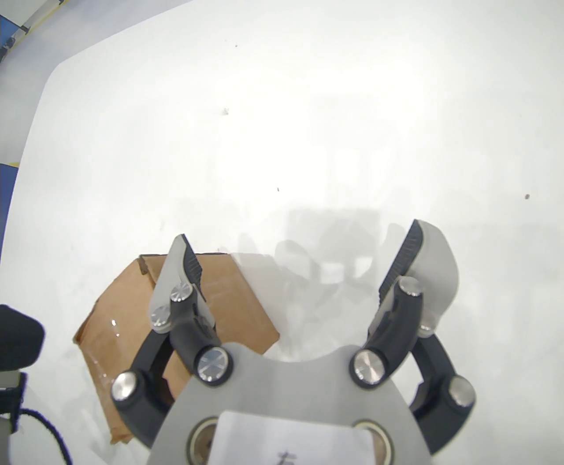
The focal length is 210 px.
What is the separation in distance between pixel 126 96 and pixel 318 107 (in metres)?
0.28

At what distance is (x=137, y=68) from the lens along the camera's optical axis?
28.3cm

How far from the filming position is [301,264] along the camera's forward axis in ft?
0.56

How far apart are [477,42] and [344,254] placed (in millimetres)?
191

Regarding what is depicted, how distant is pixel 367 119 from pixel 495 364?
18.7 cm

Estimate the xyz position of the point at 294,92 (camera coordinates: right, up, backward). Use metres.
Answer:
(0.008, 0.123, -0.193)

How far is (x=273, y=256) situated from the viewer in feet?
0.58

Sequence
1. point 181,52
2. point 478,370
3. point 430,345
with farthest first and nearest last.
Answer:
point 181,52 → point 478,370 → point 430,345

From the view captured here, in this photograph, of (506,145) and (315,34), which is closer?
(506,145)

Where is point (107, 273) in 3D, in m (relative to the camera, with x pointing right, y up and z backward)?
(-0.215, -0.056, -0.244)

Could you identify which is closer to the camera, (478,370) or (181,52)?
(478,370)

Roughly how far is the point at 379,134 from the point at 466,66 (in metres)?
0.08

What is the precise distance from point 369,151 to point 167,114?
0.769ft

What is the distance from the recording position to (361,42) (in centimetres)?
17.8

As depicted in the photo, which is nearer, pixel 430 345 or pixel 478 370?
pixel 430 345

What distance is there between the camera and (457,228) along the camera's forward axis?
13.9cm

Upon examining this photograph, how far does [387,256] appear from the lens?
0.15 m

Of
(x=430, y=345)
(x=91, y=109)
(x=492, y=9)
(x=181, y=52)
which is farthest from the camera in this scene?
(x=91, y=109)

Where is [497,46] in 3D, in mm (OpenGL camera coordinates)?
(157, 136, -143)

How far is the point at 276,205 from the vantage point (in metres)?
0.18

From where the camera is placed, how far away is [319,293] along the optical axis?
162mm

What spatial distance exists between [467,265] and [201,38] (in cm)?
35.6

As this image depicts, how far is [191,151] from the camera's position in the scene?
22.4 cm
